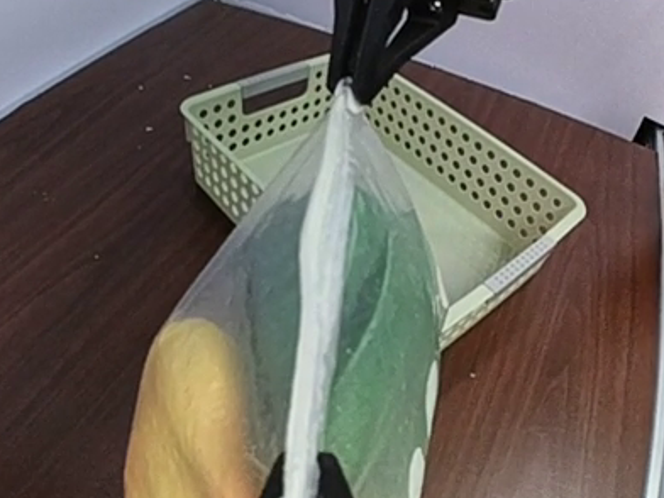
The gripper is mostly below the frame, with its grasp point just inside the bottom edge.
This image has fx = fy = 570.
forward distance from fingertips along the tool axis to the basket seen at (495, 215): 14.9 inches
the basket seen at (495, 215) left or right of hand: right
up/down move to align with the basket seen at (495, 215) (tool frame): 5.7 inches down
